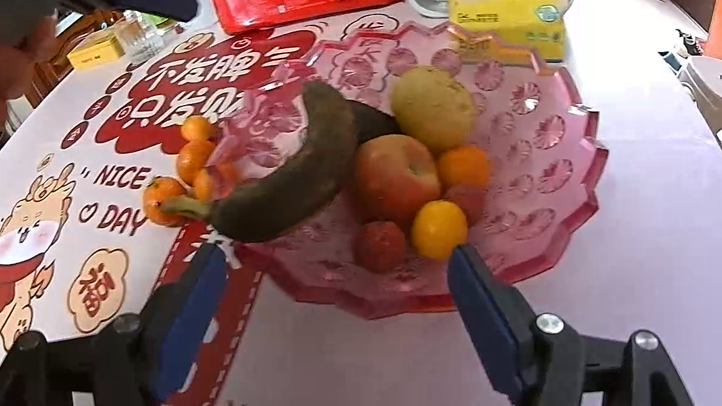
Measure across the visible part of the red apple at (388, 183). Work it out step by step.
Physical size: about 5.5 cm
Edges: (353, 183), (439, 183)
Size in pixels = 439 - 353 = 86 px
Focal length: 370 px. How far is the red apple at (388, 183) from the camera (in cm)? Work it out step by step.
Depth = focal length * physical size / size in pixels = 370 * 5.5 / 86 = 23.7 cm
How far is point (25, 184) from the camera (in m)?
0.43
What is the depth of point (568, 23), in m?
0.42
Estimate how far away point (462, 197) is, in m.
0.22
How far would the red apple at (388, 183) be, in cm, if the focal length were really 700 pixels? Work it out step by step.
Depth = focal length * physical size / size in pixels = 700 * 5.5 / 86 = 44.8 cm
